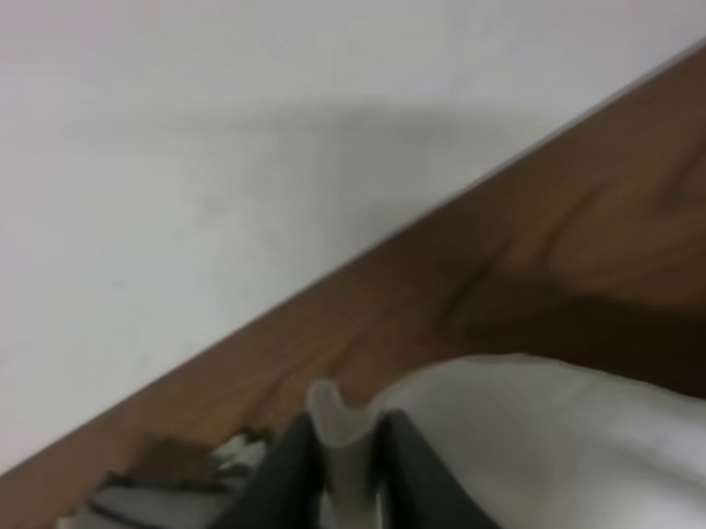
3D distance between the point at (337, 301) and the point at (36, 272): 23.4 cm
true distance the point at (243, 423) to the point at (96, 232): 20.7 cm
the point at (639, 263) depth from viewpoint: 33.7 cm
excess range of the point at (243, 423) relative to the point at (28, 43): 19.8 cm
the point at (639, 263) ↔ the point at (72, 40) distance: 37.3 cm
depth at the point at (337, 301): 43.4 cm
